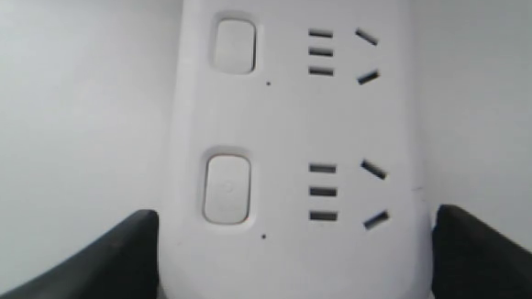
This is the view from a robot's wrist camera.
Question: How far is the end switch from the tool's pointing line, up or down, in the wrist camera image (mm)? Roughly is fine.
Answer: Up: 19 millimeters.

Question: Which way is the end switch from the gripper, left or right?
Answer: Left.

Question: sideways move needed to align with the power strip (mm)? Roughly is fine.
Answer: Left: 1 millimeter.

